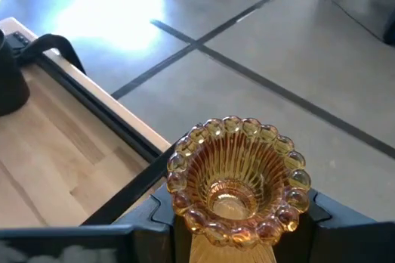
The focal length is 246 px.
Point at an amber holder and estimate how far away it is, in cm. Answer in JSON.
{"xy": [233, 190], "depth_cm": 8.7}
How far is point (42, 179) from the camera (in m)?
0.325
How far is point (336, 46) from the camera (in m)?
1.962
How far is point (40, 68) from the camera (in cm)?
45.6
